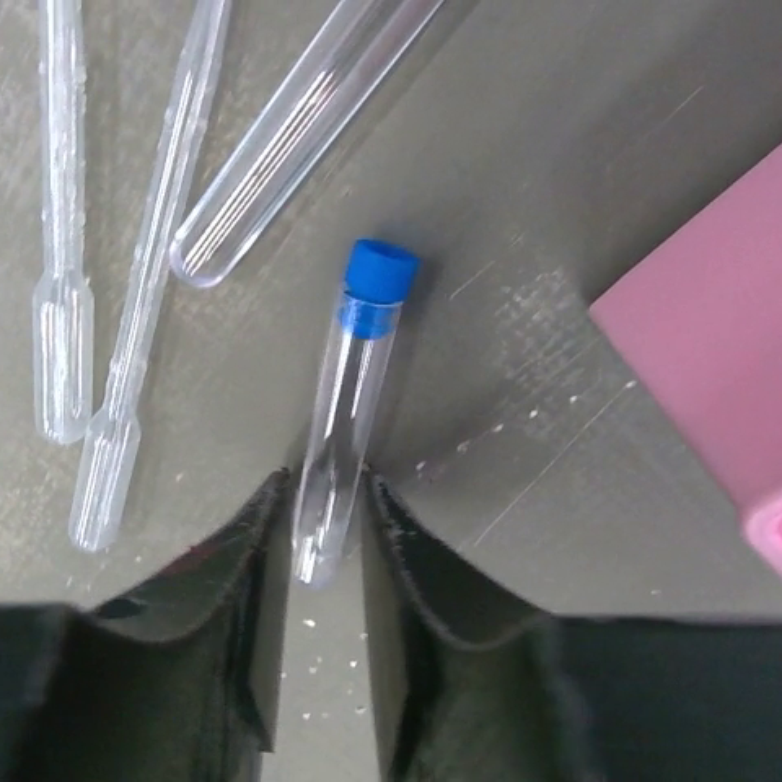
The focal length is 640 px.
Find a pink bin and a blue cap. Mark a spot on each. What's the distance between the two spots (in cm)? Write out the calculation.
Pink bin: at (738, 321), depth ≈ 8.5 cm
Blue cap: at (380, 272), depth ≈ 12.0 cm
Offset across the image ≈ 4.8 cm
Depth offset = 12.0 - 8.5 = 3.5 cm
Straight-line distance = √(offset across the image² + depth offset²) = √(4.8² + 3.5²) = 5.9 cm
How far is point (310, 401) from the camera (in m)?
0.143
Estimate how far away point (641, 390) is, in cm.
13.4
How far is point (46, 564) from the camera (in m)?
0.174
